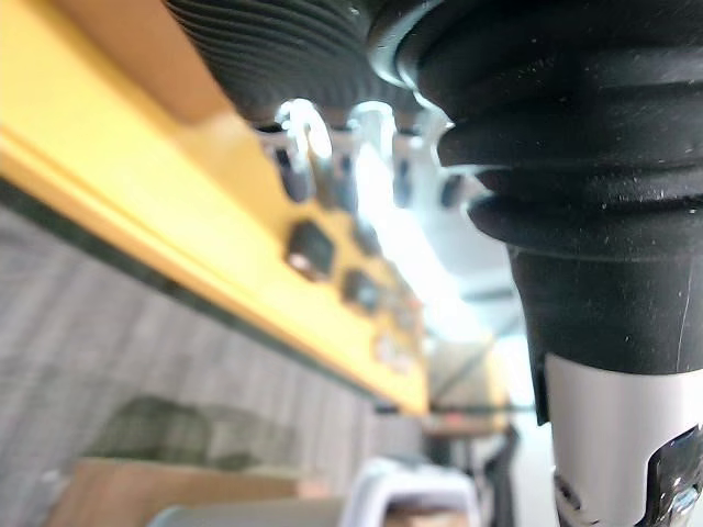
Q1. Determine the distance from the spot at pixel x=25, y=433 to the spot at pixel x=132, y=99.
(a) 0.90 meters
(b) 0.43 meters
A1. b

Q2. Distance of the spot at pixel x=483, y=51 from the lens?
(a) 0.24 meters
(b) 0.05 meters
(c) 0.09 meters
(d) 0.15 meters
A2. b

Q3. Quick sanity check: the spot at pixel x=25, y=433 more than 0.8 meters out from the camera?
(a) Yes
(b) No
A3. b

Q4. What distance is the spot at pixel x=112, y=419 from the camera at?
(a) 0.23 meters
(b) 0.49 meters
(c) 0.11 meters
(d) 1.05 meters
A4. b

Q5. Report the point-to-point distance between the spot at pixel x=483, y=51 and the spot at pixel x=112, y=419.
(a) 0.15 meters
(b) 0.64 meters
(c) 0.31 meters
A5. b

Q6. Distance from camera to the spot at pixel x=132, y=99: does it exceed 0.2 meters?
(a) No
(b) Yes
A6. b

